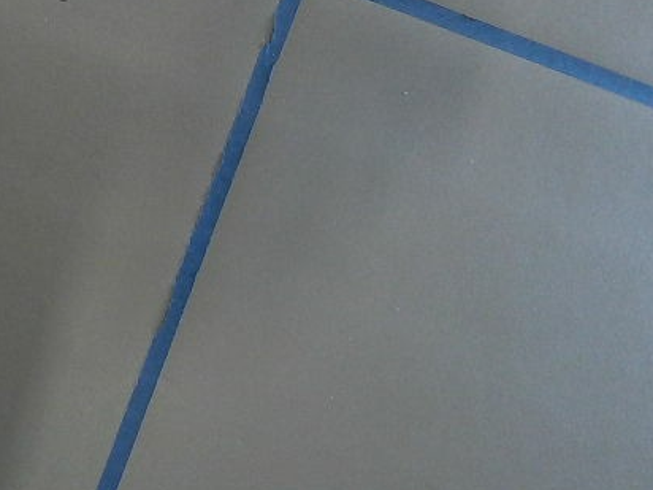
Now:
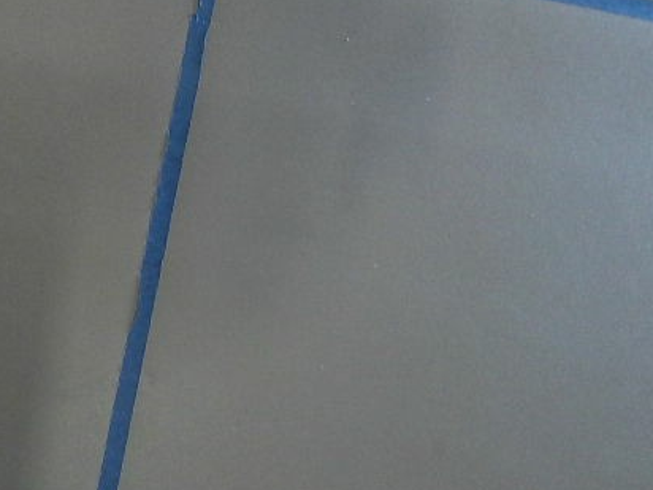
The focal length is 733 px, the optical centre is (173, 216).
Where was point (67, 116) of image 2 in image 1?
[130, 121]
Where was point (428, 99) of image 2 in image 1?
[472, 161]
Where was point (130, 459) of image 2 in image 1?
[136, 456]
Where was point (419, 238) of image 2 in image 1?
[442, 290]
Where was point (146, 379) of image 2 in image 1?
[163, 383]
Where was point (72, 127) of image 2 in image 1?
[133, 133]
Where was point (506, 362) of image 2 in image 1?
[506, 421]
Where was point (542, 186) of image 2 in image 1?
[566, 260]
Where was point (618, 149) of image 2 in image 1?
[642, 237]
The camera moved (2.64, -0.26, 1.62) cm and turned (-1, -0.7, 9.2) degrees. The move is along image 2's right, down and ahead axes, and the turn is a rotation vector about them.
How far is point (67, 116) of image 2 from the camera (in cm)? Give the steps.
Same point in image 1: (130, 121)
Lens distortion: small
With the camera's turn undone = (130, 121) rotated by (1, 0.7, -9.2) degrees = (123, 115)
Disparity in x = 123 - 67 = 56 px
Pixels from centre = 123 - 173 = -50 px
Depth = (focal length × move right - pixels from centre × move ahead) / disparity = (733 × 2.64 - (-50) × 1.62) / 56 = (1935.12 - (-81)) / 56 = 2016.12 / 56 = 36.0 cm
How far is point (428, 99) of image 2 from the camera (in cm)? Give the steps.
Same point in image 1: (472, 161)
Lens distortion: small
With the camera's turn undone = (472, 161) rotated by (1, 0.7, -9.2) degrees = (469, 100)
Disparity in x = 469 - 428 = 41 px
Pixels from centre = 469 - 173 = 296 px
Depth = (focal length × move right - pixels from centre × move ahead) / disparity = (733 × 2.64 - 296 × 1.62) / 41 = (1935.12 - 479.52) / 41 = 1455.6 / 41 = 35.5 cm
